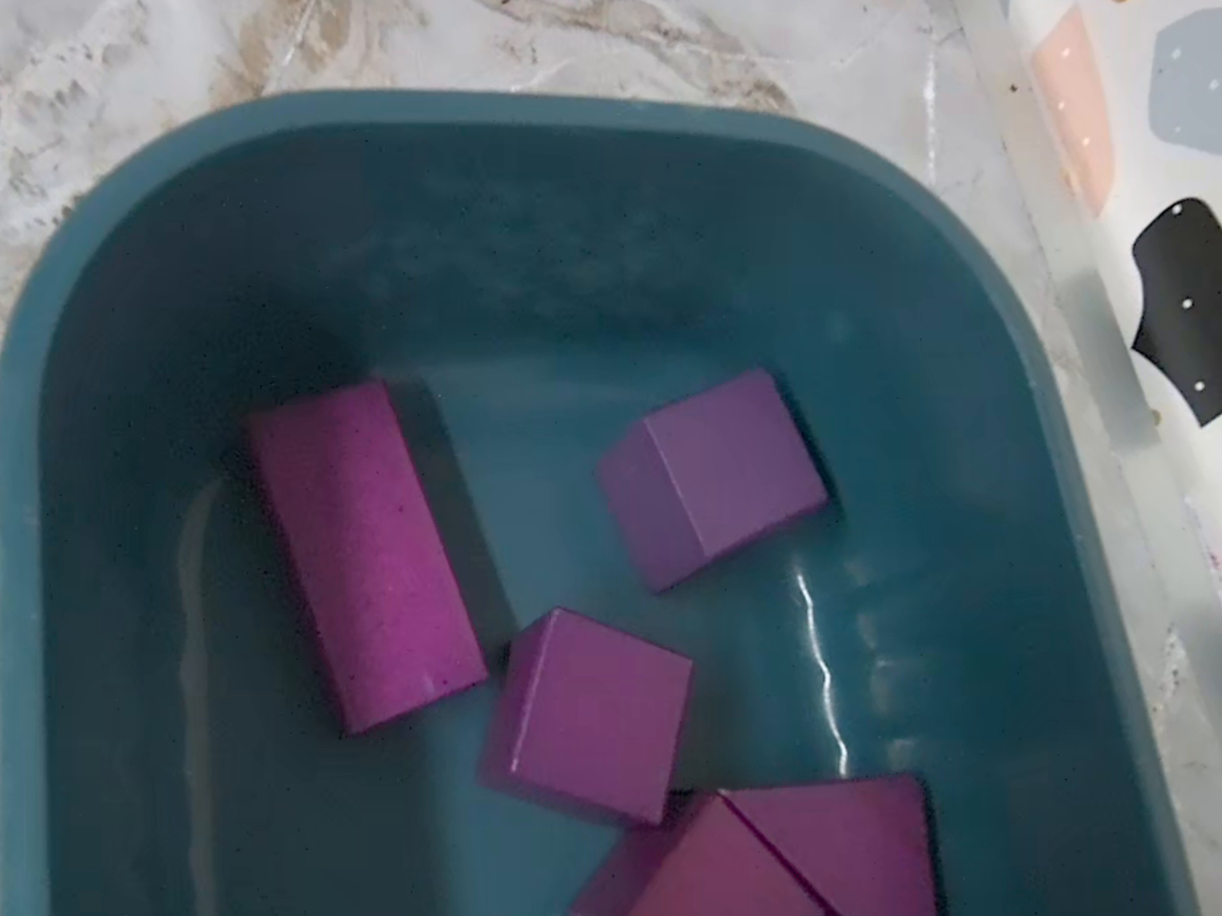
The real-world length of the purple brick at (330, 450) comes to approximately 58 millimeters.
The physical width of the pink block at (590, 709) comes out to 32 millimeters.
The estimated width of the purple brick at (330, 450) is 27 millimeters.
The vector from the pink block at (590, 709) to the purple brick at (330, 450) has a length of 66 millimeters.
